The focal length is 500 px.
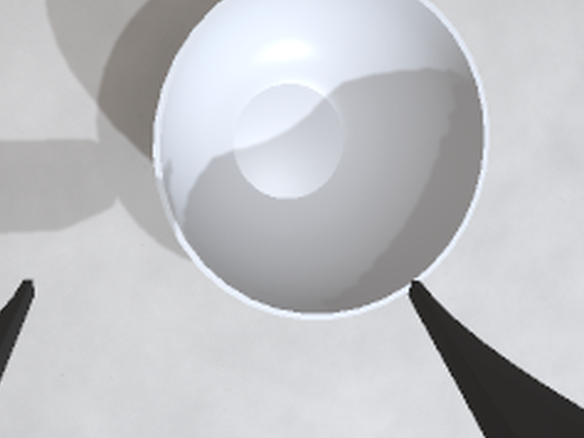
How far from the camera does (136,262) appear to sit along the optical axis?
0.277 metres

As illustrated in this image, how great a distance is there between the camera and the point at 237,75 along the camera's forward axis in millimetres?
268

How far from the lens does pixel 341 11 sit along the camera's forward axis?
0.259m

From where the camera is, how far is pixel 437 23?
250mm

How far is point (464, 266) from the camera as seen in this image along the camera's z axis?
35.5 centimetres

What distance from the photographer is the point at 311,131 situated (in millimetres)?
295

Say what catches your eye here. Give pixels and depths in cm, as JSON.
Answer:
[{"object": "bowl", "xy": [321, 141], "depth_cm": 29.9}]
